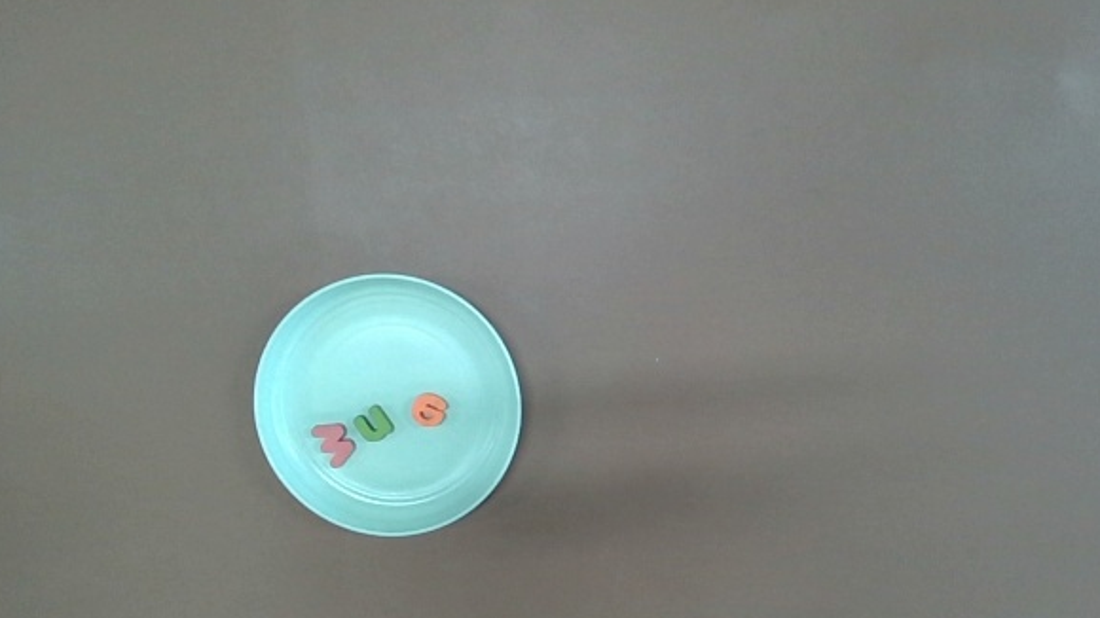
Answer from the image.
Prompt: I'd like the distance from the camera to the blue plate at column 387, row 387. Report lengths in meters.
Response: 0.564

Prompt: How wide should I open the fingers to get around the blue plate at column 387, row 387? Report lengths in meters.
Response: 0.198

